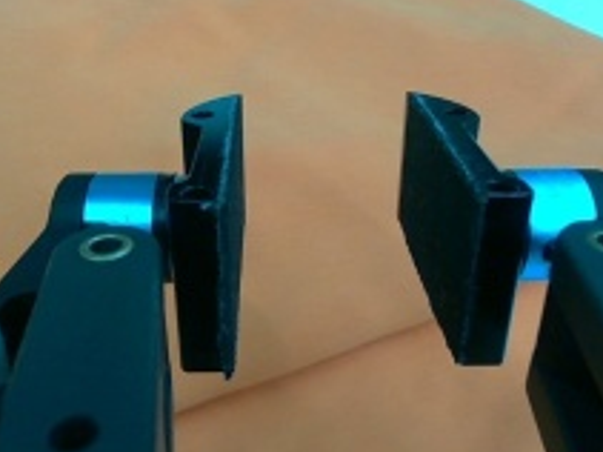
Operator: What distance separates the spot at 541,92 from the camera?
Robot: 21.9 centimetres
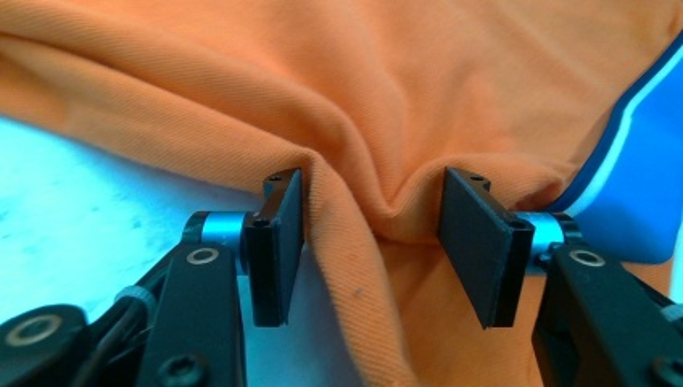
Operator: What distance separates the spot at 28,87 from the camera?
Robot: 10.3 centimetres
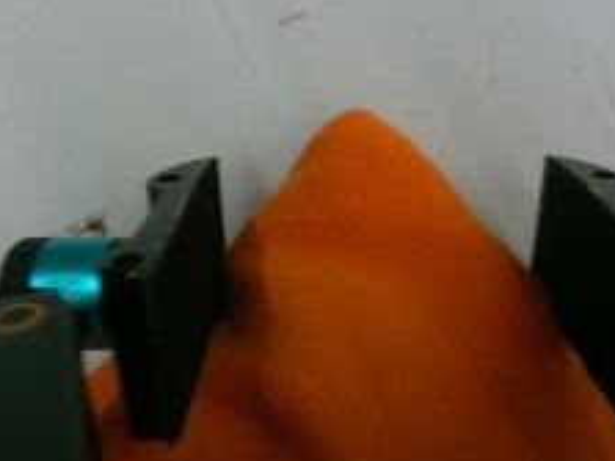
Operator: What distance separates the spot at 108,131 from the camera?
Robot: 11.8 centimetres
